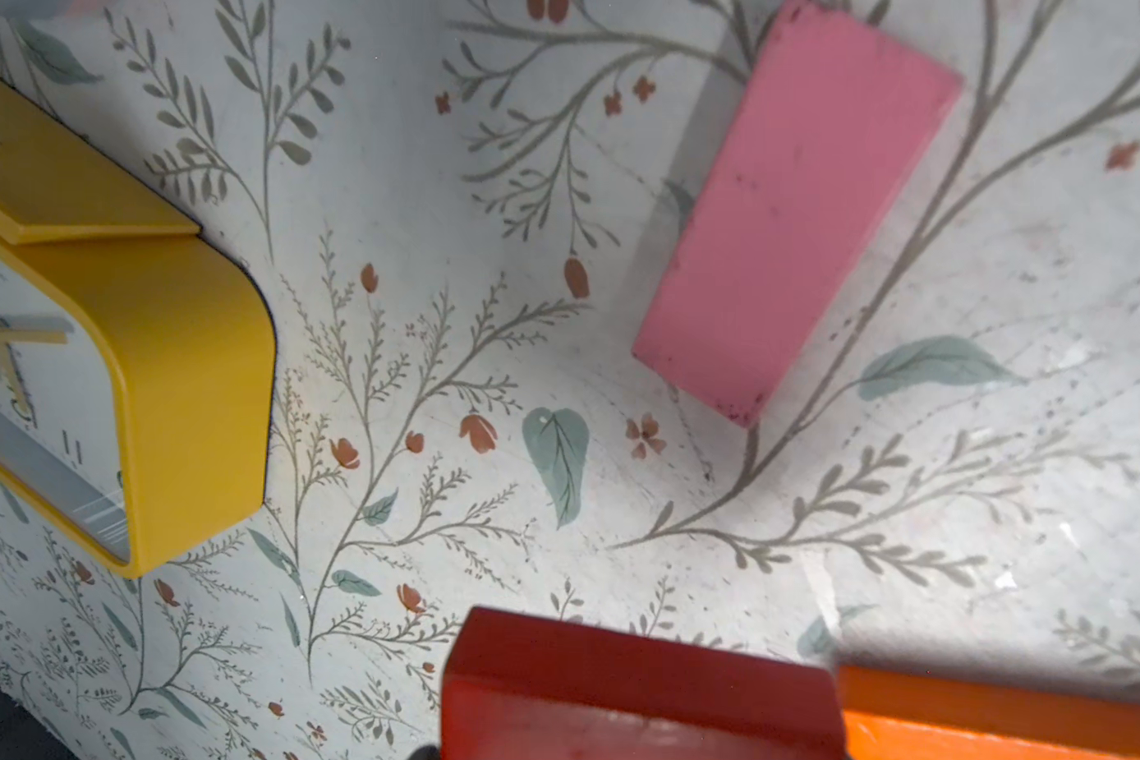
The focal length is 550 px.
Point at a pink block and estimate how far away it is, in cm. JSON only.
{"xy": [797, 201], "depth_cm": 8.9}
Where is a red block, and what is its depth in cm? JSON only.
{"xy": [643, 713], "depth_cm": 8.1}
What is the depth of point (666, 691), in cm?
8.4
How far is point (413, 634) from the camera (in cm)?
20.4
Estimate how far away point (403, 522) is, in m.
0.181
